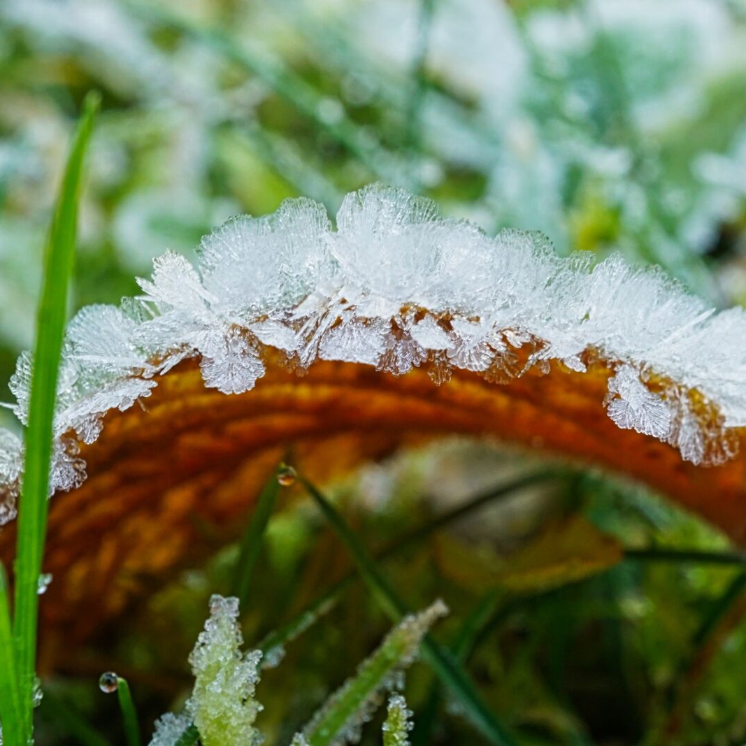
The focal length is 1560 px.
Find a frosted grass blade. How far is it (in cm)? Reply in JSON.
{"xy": [46, 406], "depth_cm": 8.6}
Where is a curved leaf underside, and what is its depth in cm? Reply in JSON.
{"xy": [335, 425], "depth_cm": 11.4}
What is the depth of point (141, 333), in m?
0.088
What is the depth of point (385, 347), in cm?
8.6
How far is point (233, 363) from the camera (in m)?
0.087
